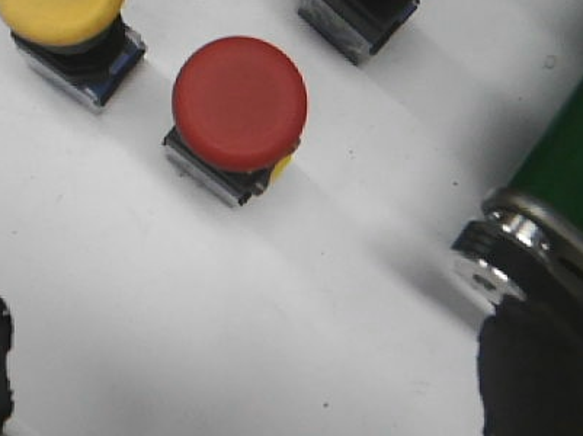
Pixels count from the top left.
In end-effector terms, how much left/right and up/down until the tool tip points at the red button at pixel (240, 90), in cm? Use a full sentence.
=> Lining up the fingers on the red button at pixel (240, 90) means moving them 0.2 centimeters to the left and 2.7 centimeters up.
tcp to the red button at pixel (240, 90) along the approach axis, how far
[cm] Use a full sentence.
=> The red button at pixel (240, 90) lies ahead of the gripper tips, along the gripper axis, by 10.1 centimeters.
